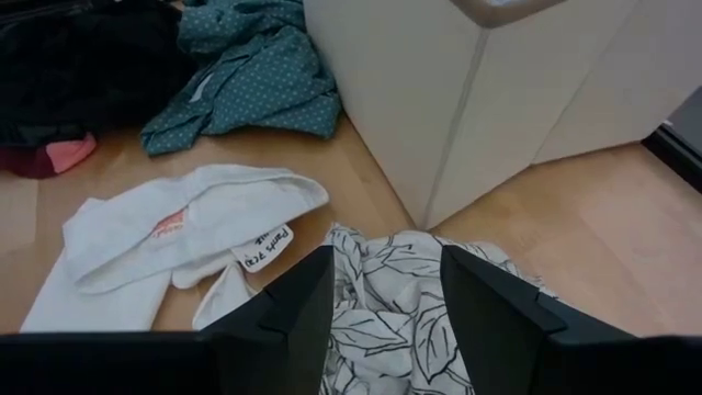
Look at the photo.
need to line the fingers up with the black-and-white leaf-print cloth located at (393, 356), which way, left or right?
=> Right.
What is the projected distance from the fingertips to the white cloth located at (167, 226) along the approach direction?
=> 7.5 inches.
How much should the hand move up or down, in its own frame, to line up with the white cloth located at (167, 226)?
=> Down by 3.1 inches.
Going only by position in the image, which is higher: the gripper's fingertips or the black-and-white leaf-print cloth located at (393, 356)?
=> The gripper's fingertips.
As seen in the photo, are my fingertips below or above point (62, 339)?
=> Above.
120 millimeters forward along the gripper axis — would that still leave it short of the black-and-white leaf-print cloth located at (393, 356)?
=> No.
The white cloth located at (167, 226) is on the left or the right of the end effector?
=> Left.
